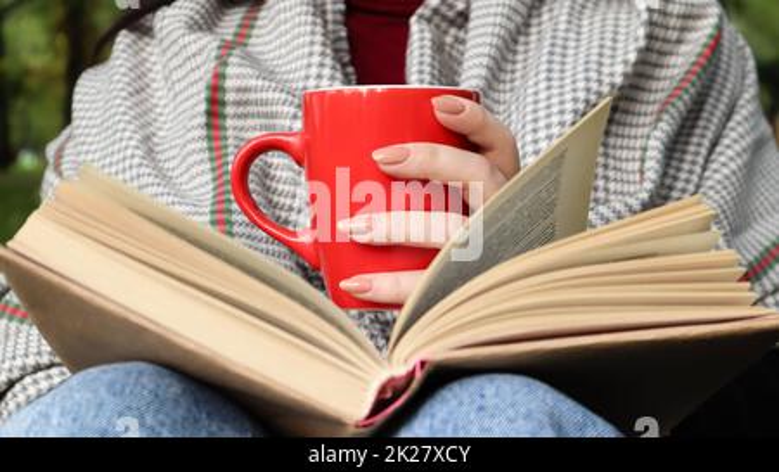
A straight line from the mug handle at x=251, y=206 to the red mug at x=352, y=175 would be 6.5 cm long.
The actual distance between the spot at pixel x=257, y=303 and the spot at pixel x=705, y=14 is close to 46.1 cm.
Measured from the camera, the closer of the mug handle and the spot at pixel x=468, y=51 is the mug handle.
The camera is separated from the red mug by 67.9 cm.
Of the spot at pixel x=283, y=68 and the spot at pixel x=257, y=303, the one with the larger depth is the spot at pixel x=283, y=68.
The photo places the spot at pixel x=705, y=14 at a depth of 92.7 cm.
